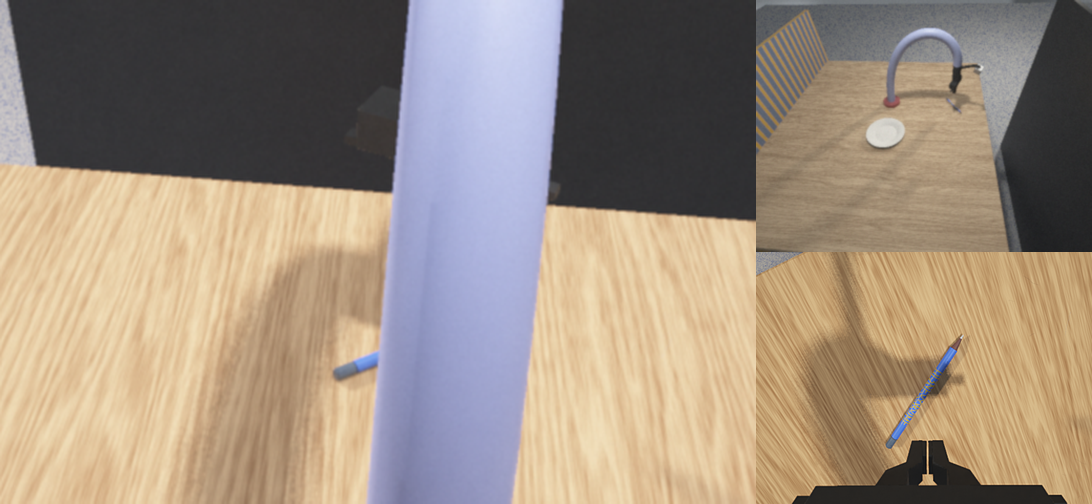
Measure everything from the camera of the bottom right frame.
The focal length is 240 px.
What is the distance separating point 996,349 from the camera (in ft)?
0.761

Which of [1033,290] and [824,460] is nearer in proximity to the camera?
[1033,290]

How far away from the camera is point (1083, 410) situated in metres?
0.253

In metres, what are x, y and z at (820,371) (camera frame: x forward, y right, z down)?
(0.235, -0.102, -0.006)

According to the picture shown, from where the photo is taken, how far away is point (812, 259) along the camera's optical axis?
0.205 meters

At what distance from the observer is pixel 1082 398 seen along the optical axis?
0.249 m

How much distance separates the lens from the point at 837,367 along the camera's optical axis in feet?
0.767

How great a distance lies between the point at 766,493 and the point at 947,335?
0.270 meters

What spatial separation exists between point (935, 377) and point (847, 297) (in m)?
0.109

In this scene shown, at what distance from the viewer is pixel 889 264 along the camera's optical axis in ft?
0.681

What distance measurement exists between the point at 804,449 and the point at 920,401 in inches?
5.44

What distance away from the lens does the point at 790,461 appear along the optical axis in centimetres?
26.4

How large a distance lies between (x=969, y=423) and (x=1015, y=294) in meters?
0.133

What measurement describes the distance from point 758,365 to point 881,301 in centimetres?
13.6

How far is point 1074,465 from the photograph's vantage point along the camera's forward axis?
0.896 feet

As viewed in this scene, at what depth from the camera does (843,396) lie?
0.796 feet

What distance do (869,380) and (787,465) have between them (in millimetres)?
137

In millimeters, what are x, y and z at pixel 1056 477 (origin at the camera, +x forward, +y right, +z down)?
(277, 151, 113)

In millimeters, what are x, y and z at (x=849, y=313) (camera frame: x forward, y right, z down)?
(219, -68, -60)
